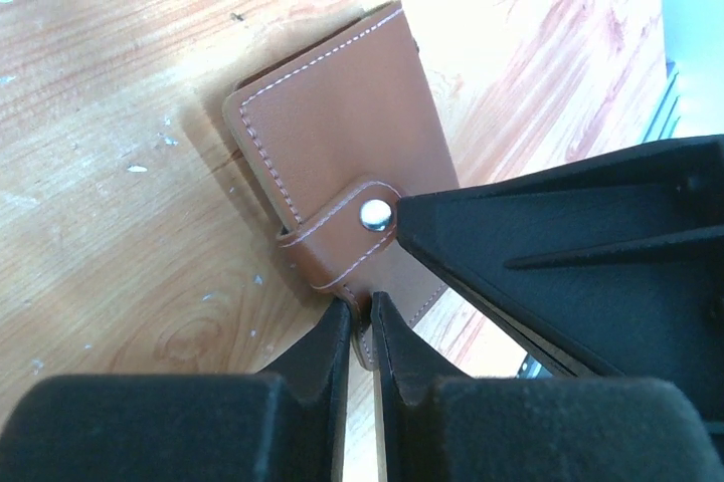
Query: For alignment with the brown leather card holder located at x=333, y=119, what lateral step should the arm take?
Result: Left by 0.4 inches.
Query: What's the fingertip-to-target distance if the target is the round button?
[A] 0.6 inches
[B] 1.2 inches
[C] 0.4 inches
[D] 0.8 inches
Result: [B] 1.2 inches
Query: Along the approach axis only, how far from the fingertips to the brown leather card holder?
[A] 1.7 inches
[B] 1.2 inches
Result: [B] 1.2 inches
